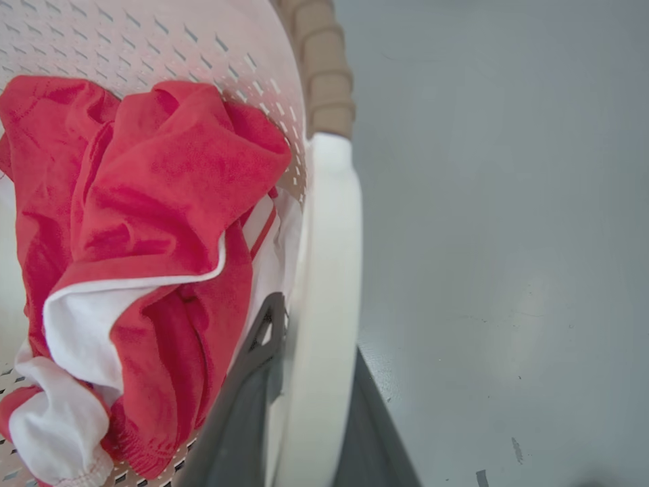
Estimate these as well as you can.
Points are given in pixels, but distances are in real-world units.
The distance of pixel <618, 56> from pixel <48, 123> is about 62.7 centimeters.
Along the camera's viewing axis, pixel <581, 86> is 44.2 centimeters out.
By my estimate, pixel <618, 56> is 44.3 centimeters from the camera.
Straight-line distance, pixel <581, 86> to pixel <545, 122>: 6.7 centimeters.
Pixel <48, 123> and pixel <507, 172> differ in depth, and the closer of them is pixel <48, 123>.
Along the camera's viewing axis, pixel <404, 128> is 43.8 centimeters out.
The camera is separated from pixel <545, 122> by 44.1 centimeters.
